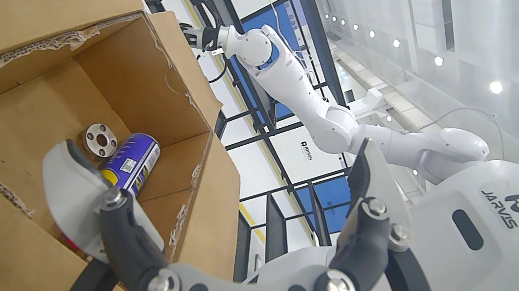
- With the gripper opened to 10 cm, will the round metal flange fit between the fingers?
- Yes.
- Distance from the spray can at (132, 162) to the round metal flange at (91, 144)? Reply in plain English.
- The segment joining the round metal flange and the spray can has a length of 6.3 cm.
- From the camera, how far is the round metal flange? Reply in plain English.
- The distance between the lens and the round metal flange is 33.3 cm.
